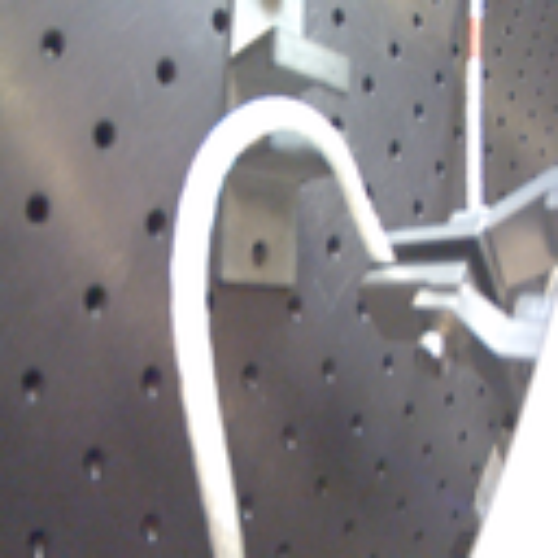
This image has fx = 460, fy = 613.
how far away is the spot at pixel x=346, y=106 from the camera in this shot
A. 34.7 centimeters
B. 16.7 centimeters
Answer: B.
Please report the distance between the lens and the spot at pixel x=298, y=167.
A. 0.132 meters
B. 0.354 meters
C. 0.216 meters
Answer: A.
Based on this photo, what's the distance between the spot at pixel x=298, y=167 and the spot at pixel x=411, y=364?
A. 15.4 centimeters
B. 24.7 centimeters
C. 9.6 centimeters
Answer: C.
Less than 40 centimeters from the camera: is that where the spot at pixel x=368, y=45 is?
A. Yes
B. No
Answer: A.
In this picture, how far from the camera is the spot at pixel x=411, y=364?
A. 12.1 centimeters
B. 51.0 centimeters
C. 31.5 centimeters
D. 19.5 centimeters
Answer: D.
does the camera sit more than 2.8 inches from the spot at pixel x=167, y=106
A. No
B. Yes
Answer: B.
